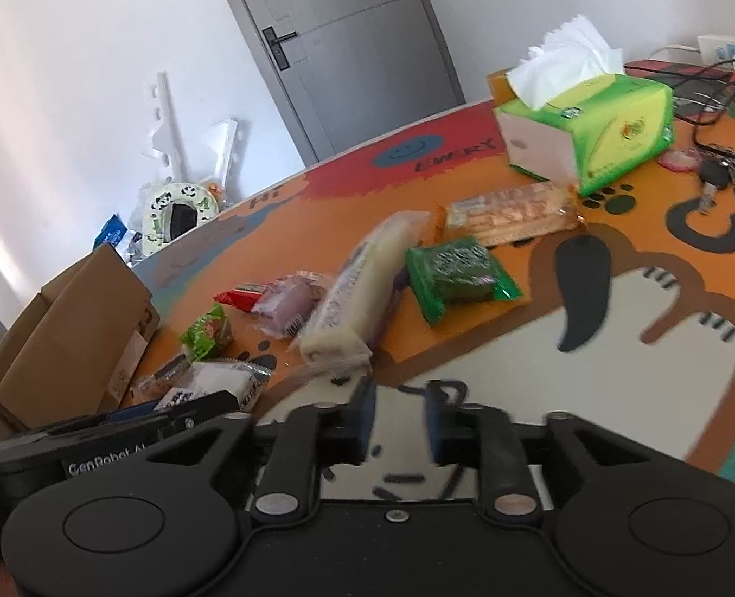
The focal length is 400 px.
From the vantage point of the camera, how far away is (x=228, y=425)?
0.088 m

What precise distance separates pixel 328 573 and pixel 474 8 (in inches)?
64.70

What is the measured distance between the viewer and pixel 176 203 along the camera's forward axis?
165.0 cm

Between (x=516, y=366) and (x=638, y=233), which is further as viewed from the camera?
(x=638, y=233)

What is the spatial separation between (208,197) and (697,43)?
177.0 centimetres

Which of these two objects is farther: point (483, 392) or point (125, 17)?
point (125, 17)

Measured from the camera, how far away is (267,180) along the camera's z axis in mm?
1966

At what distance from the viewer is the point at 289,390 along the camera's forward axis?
234mm

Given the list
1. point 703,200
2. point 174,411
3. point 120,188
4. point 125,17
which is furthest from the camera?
point 120,188

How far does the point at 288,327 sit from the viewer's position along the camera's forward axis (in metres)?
0.259

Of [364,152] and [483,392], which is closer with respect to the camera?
[483,392]

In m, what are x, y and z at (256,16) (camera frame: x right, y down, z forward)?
(-0.545, -1.308, 1.511)

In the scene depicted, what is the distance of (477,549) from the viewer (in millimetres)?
47

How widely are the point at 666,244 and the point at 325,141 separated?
1913 mm

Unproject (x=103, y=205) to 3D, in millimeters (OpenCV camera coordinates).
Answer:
(-1475, -501, 1864)

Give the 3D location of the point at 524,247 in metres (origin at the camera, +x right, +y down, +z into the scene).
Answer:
(0.101, -0.033, 0.247)

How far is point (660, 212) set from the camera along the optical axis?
0.708 ft

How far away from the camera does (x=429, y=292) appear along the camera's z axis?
0.695ft

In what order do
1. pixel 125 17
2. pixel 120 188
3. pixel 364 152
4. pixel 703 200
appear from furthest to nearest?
pixel 120 188 → pixel 125 17 → pixel 364 152 → pixel 703 200

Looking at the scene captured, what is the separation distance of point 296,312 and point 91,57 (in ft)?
7.117

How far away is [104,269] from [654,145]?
486mm

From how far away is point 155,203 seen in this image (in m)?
1.578

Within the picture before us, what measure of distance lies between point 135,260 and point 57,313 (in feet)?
5.646
